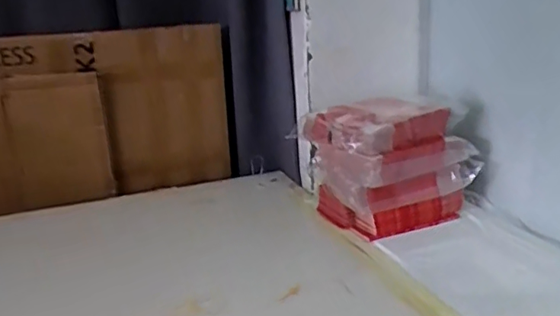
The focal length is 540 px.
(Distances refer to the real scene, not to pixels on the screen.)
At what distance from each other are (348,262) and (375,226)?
9.7 centimetres

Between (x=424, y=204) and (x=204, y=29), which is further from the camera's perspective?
(x=204, y=29)

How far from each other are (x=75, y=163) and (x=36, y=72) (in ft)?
0.674

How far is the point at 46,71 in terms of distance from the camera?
1.128 meters

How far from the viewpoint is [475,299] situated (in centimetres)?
68.0

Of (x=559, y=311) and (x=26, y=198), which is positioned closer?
(x=559, y=311)

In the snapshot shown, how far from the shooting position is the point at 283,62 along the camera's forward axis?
3.912 ft

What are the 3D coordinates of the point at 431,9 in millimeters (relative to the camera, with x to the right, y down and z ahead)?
(292, -285, 1049)

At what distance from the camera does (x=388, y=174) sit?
859mm

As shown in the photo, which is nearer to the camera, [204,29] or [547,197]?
[547,197]

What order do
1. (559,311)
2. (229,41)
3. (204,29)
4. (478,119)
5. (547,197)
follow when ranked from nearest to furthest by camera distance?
(559,311)
(547,197)
(478,119)
(204,29)
(229,41)

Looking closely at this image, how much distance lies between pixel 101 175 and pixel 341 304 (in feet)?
2.229

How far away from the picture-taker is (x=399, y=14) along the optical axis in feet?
3.526

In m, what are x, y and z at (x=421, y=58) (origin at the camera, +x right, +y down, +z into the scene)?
(0.285, -0.200, 1.096)

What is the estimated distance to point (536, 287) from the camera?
2.256 ft

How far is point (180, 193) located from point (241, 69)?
350mm

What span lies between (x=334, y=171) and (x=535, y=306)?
0.363 meters

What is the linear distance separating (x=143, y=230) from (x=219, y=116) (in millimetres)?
360

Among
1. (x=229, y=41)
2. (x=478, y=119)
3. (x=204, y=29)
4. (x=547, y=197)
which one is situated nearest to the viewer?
(x=547, y=197)

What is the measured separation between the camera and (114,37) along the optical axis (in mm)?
1140

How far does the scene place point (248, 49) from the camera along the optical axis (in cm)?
125.3

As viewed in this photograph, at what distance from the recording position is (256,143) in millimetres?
1242

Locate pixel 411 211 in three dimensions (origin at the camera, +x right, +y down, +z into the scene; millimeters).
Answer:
(215, 88, 893)
